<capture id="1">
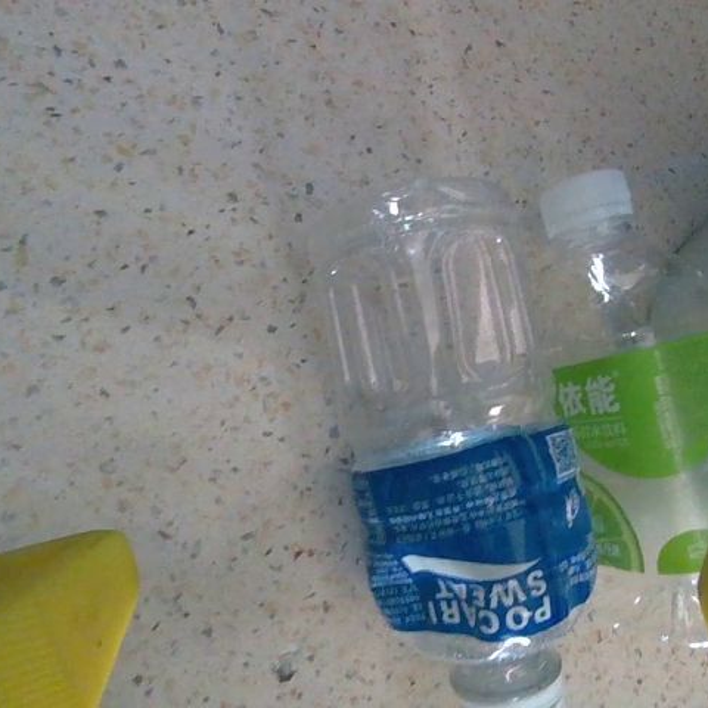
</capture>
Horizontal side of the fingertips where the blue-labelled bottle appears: right
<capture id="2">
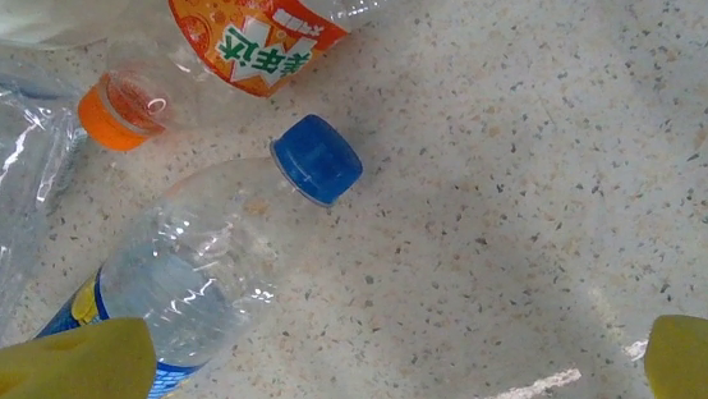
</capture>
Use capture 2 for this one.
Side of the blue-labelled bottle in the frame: left.
